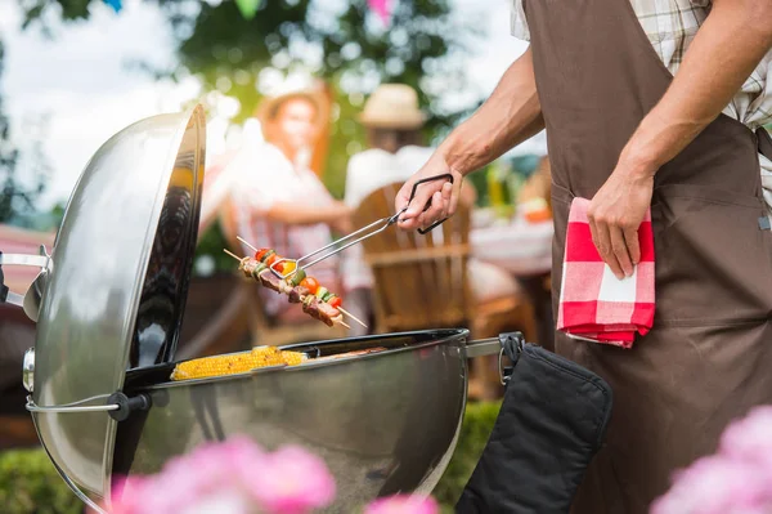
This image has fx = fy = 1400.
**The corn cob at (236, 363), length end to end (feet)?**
0.7

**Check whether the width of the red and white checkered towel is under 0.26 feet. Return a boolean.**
False

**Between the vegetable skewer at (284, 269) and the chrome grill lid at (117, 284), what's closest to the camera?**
chrome grill lid

